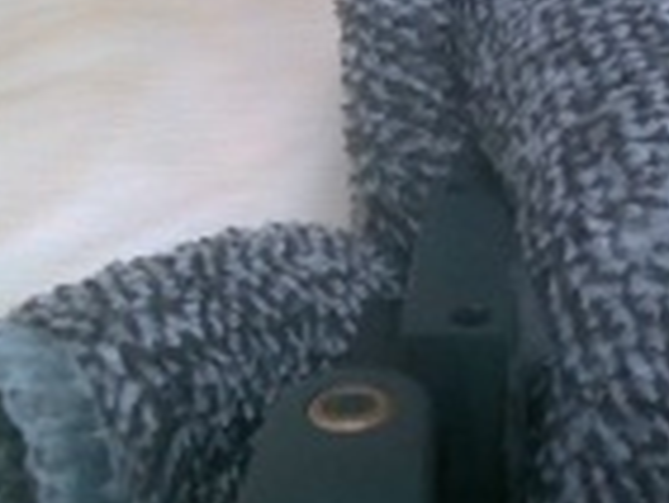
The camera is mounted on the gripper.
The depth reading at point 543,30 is 84 mm.
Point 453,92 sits 96 mm from the camera.
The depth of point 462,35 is 94 mm.
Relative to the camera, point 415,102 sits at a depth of 99 mm.
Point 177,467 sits 83 mm from the camera.
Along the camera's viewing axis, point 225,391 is 85 mm out.
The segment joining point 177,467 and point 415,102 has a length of 40 mm.
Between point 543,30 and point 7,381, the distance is 50 mm.
